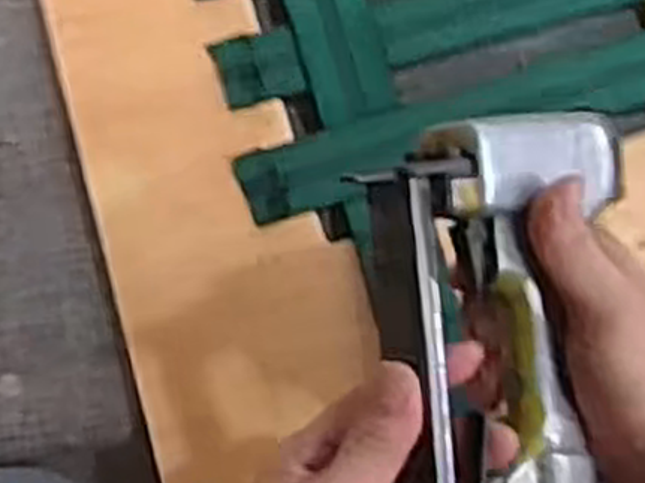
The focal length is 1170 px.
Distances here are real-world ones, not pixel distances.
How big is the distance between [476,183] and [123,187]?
0.893 feet

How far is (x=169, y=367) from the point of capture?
634 mm

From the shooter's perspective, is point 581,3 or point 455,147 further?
point 581,3

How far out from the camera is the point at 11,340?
659mm

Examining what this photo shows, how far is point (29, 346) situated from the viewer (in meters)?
0.656

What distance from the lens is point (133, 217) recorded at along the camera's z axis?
66.3cm

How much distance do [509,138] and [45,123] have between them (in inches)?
13.07

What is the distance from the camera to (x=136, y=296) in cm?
64.8

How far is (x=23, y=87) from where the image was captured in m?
0.710

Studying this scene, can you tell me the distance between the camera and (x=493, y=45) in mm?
717

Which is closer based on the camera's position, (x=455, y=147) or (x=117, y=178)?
(x=455, y=147)

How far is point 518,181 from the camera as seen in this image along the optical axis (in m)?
0.468

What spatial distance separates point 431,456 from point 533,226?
10.2 centimetres

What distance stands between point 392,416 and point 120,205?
0.277 metres

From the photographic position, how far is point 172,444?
2.021 feet

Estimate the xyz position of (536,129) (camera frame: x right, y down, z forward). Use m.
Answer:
(0.088, -0.046, 0.480)

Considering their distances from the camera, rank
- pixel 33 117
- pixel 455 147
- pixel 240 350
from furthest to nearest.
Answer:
pixel 33 117
pixel 240 350
pixel 455 147

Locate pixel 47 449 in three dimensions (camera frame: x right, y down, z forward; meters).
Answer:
(-0.150, 0.113, 0.636)

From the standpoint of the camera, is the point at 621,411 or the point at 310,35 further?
the point at 310,35

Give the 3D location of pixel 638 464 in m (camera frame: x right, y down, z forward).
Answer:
(0.134, 0.095, 0.487)

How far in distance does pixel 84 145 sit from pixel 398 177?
0.931 ft

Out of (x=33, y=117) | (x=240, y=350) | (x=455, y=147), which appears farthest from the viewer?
(x=33, y=117)

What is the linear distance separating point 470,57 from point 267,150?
14.2 cm
